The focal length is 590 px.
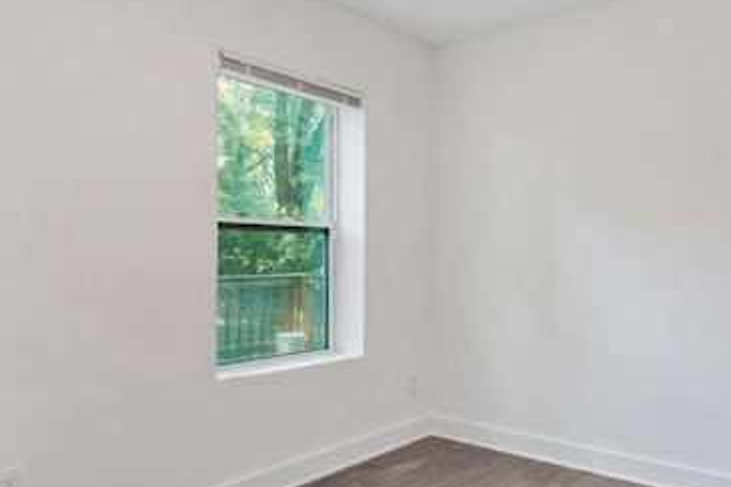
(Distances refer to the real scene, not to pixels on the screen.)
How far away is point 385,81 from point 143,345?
1943 mm

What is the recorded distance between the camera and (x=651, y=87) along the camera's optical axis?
2.76m

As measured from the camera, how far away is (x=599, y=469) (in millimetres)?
2905

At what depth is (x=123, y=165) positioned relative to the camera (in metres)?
2.48

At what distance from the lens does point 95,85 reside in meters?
2.41

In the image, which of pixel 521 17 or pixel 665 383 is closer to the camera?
pixel 665 383

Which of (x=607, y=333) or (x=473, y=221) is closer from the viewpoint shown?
(x=607, y=333)

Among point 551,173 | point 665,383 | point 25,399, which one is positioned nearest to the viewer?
point 25,399

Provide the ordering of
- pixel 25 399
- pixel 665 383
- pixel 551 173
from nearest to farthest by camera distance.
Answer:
pixel 25 399
pixel 665 383
pixel 551 173

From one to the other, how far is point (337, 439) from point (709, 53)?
270 cm

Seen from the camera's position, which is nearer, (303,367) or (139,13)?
(139,13)

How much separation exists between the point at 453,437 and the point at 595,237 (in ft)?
5.00

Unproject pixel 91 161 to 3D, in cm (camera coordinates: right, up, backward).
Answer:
(-99, 30, -240)

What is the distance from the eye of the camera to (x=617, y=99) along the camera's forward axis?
2.89 m

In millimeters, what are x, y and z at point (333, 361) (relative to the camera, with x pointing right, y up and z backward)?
(-149, -631, -3215)

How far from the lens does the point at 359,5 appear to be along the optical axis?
3196 mm

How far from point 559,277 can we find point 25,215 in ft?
7.83

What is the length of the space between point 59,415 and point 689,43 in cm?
307

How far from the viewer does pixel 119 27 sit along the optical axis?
247cm

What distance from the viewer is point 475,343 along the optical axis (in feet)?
11.5

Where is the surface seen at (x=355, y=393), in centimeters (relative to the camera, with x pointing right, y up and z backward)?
(-3, -83, -332)

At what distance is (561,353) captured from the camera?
310 centimetres

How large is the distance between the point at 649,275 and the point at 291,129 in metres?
1.99
